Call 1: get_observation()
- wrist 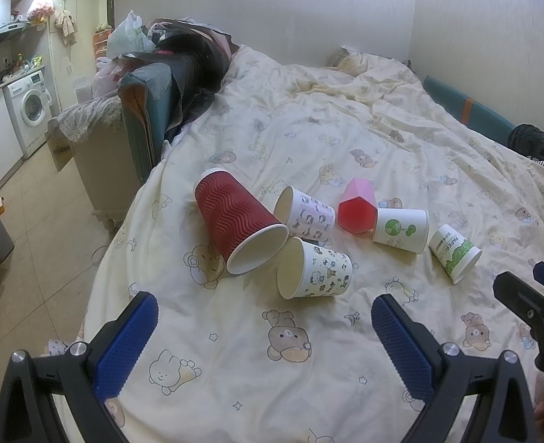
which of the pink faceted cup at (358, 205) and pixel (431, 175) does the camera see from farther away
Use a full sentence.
In this photo, of the pink faceted cup at (358, 205) and pixel (431, 175), the more distant one is pixel (431, 175).

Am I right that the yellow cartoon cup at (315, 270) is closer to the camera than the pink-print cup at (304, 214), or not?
yes

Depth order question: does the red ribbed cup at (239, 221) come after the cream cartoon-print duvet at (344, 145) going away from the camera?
no

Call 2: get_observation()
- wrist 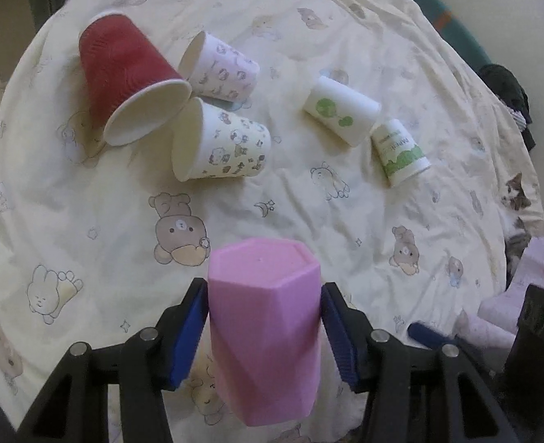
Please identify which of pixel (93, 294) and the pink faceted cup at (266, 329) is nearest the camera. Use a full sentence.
Of pixel (93, 294) and the pink faceted cup at (266, 329), the one in front from the camera's view is the pink faceted cup at (266, 329).

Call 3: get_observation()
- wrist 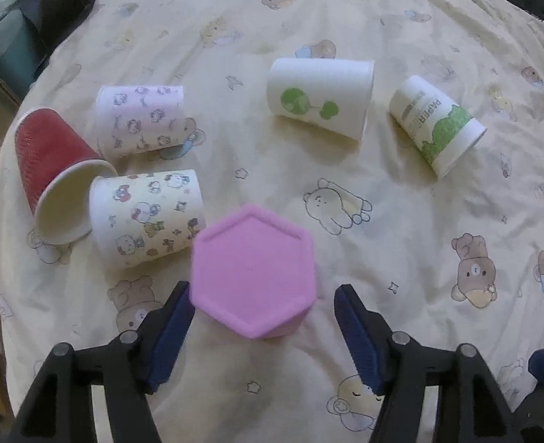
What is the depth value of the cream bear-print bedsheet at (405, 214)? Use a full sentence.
Looking through the camera, the cream bear-print bedsheet at (405, 214) is about 192 mm away.

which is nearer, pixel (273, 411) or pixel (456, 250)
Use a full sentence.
Of pixel (273, 411) and pixel (456, 250), the camera is closer to pixel (273, 411).

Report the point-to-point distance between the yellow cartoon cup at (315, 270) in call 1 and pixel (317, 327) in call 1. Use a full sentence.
The actual distance between the yellow cartoon cup at (315, 270) in call 1 and pixel (317, 327) in call 1 is close to 72 mm.

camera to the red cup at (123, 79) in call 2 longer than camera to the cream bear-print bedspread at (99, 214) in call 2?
no

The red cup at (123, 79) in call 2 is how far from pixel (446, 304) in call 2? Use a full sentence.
The distance separating pixel (446, 304) in call 2 and the red cup at (123, 79) in call 2 is roughly 486 mm.

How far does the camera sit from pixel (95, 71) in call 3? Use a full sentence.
Measured from the camera, pixel (95, 71) in call 3 is 229 mm away.

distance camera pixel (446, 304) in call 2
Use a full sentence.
The distance from the camera to pixel (446, 304) in call 2 is 314 mm.

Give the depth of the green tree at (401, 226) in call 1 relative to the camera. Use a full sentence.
The depth of the green tree at (401, 226) in call 1 is 335 mm.

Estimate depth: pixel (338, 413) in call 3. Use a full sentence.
Along the camera's viewing axis, pixel (338, 413) in call 3 is 138 mm out.

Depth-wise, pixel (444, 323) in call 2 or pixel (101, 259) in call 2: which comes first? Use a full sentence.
The nearer to the camera, of pixel (444, 323) in call 2 and pixel (101, 259) in call 2, is pixel (101, 259) in call 2.

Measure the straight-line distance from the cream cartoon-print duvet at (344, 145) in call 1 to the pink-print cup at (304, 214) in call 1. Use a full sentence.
Measured point to point, the cream cartoon-print duvet at (344, 145) in call 1 and the pink-print cup at (304, 214) in call 1 are 362 mm apart.

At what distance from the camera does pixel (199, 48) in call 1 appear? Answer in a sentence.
The distance from the camera to pixel (199, 48) in call 1 comes out to 907 mm.

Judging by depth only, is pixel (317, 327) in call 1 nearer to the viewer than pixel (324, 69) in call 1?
yes

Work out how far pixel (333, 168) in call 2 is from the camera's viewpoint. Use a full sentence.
The z-distance from the camera to pixel (333, 168) in call 2 is 299 mm.

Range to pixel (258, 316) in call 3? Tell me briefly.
Pixel (258, 316) in call 3 sits 86 mm from the camera.

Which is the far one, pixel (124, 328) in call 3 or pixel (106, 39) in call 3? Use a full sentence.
Between pixel (124, 328) in call 3 and pixel (106, 39) in call 3, the greater distance from the camera belongs to pixel (106, 39) in call 3.

